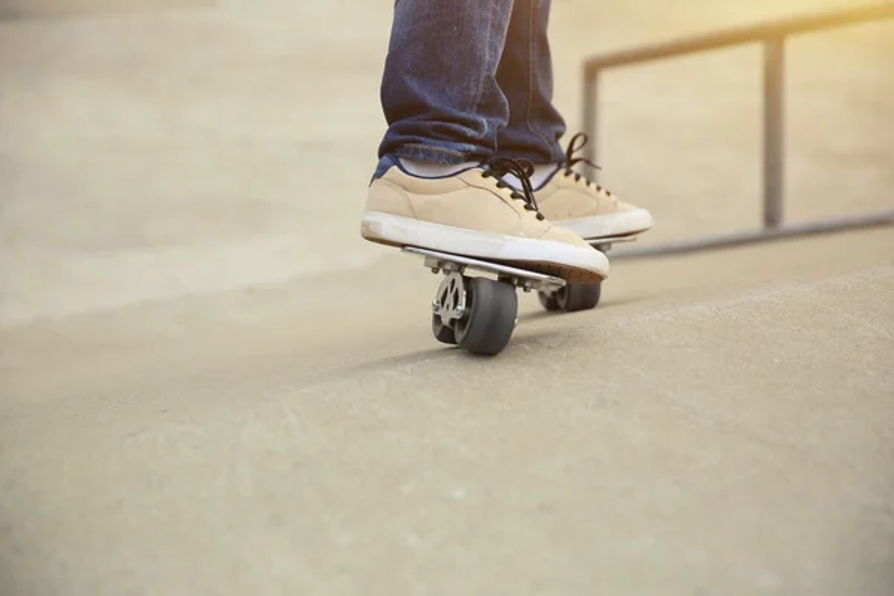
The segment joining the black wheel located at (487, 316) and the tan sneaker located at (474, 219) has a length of 0.10m.
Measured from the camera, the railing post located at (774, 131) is 3.18m away.
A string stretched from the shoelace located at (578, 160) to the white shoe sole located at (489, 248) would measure 0.38m.
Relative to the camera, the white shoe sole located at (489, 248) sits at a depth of 1.63m.
